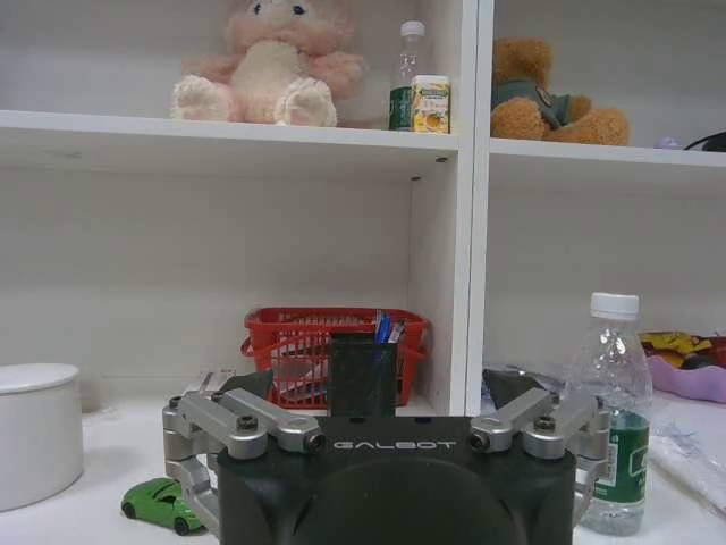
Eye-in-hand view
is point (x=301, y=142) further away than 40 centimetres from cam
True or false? true
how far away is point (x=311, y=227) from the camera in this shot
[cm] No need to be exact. approximately 73 centimetres
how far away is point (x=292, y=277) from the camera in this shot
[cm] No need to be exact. approximately 73 centimetres
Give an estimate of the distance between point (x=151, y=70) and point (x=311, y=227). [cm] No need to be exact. approximately 35 centimetres
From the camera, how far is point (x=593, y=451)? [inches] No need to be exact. approximately 6 inches
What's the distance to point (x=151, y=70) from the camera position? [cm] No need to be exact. approximately 69 centimetres
